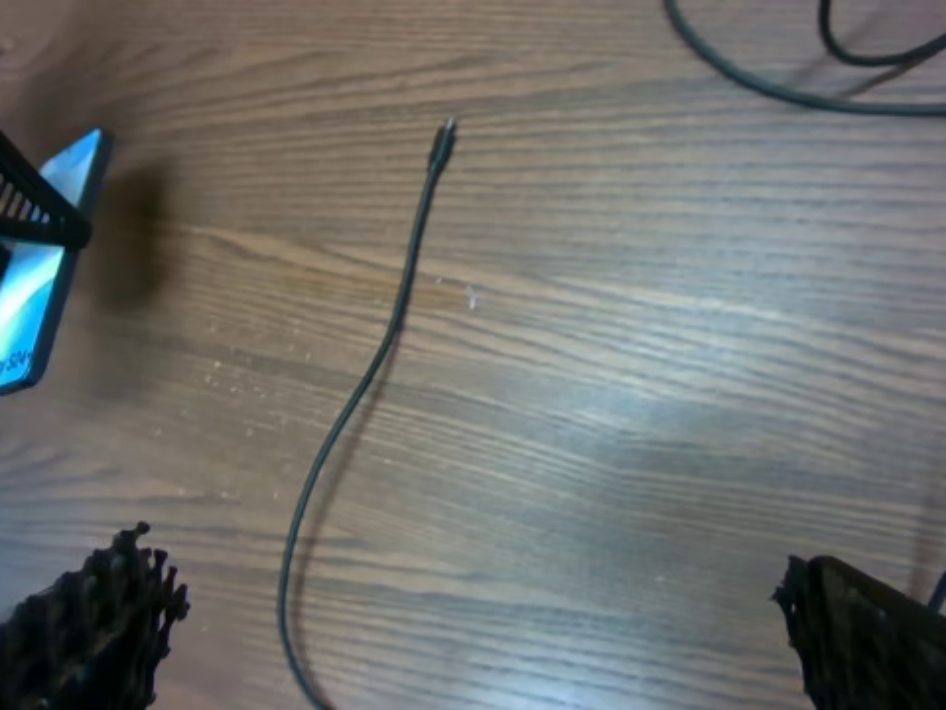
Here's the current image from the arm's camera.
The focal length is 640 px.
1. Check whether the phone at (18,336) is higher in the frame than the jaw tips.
yes
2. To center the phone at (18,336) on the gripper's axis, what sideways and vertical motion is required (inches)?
9.6 in left and 2.2 in down
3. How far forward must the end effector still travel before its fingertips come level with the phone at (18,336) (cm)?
22.6 cm
